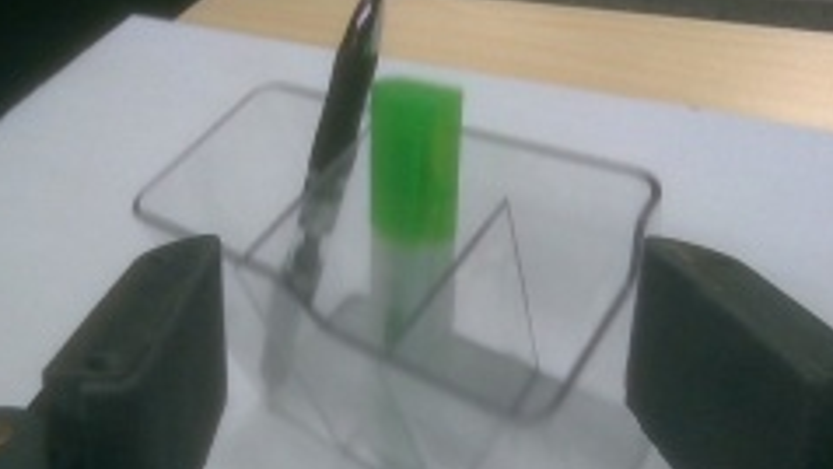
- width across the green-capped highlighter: 2.2 centimeters
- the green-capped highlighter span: 6.4 centimeters
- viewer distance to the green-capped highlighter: 18.9 centimeters
